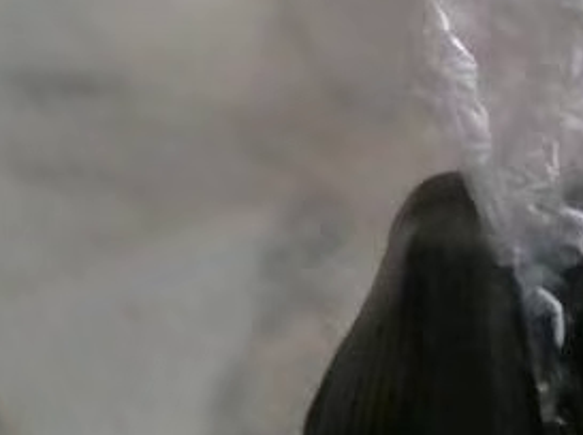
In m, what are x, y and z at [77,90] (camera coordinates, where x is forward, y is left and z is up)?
(0.841, 0.201, 0.122)

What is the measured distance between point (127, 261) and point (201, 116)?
150mm

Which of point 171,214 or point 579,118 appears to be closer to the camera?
point 579,118

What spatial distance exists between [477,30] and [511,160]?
0.050 feet

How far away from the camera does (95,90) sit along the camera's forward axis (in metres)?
0.839

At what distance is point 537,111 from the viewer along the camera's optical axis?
0.077 meters

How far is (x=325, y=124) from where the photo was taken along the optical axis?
808mm

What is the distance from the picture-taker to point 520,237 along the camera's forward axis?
0.233ft

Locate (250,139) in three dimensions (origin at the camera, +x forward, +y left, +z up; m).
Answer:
(0.814, 0.036, 0.074)

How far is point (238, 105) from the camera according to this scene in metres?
0.821

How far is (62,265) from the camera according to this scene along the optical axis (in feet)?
2.643

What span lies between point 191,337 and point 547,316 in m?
0.704

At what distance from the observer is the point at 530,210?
72 millimetres

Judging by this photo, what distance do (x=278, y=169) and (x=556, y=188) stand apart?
28.85 inches

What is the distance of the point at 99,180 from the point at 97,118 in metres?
0.060

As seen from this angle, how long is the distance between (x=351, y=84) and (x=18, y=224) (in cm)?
33.4

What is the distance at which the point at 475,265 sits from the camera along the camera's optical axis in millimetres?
69

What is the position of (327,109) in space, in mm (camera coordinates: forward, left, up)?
(810, -35, 102)

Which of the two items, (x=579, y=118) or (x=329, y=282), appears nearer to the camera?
(x=579, y=118)

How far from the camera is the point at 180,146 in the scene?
0.820 meters

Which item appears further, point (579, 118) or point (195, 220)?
point (195, 220)
